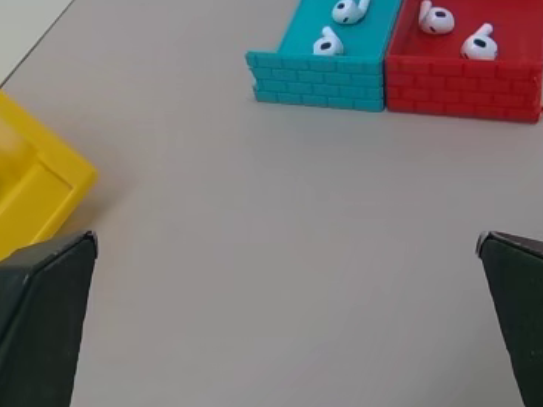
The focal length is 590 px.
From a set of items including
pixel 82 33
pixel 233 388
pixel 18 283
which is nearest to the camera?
pixel 18 283

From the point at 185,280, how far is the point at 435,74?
149 millimetres

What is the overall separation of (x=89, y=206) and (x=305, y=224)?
0.372 feet

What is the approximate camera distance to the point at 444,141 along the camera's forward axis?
0.923 ft

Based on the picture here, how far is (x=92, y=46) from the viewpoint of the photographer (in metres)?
0.387

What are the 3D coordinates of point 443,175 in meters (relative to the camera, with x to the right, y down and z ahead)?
(0.077, -0.013, 0.269)

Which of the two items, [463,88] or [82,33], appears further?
[82,33]

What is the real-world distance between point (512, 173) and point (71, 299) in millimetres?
225

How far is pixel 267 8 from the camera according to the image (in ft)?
1.228

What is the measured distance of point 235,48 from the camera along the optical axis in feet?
1.164

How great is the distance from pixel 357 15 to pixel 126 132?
14.9 centimetres

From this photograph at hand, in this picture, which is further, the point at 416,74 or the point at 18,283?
the point at 416,74

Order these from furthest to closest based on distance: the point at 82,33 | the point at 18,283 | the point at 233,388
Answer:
1. the point at 82,33
2. the point at 233,388
3. the point at 18,283

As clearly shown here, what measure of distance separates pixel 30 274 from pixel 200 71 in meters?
0.289

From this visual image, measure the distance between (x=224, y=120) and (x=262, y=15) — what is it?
0.303ft

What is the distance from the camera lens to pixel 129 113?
1.102 feet

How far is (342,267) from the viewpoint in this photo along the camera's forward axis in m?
0.249

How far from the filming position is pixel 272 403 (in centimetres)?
21.8

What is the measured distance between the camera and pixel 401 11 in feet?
0.990

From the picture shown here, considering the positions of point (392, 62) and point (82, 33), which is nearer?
point (392, 62)

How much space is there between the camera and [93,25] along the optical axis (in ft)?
1.327

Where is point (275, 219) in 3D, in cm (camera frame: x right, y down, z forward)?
(0.2, 0.8, 27.1)

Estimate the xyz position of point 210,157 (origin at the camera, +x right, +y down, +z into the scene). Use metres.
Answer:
(-0.032, -0.024, 0.303)
